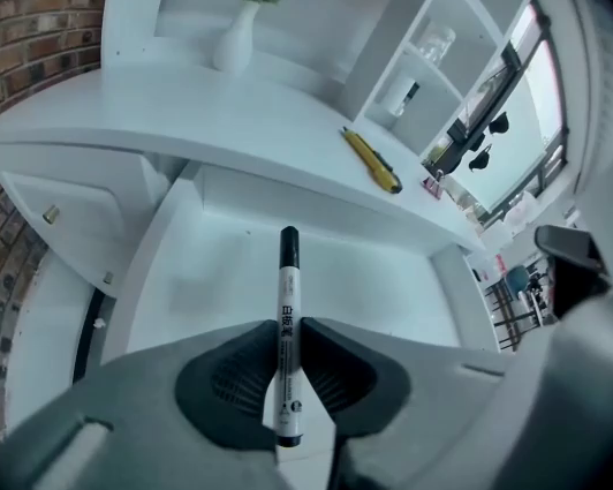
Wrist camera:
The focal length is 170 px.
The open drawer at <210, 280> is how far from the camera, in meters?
0.171 meters
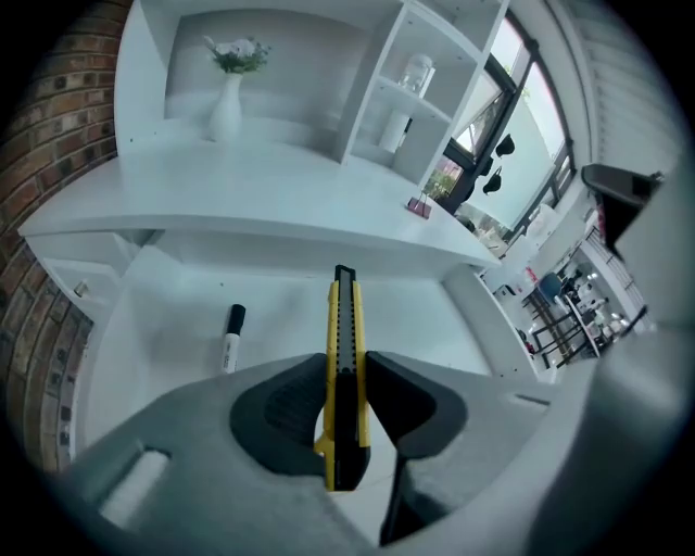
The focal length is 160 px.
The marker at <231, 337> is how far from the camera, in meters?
0.153 meters
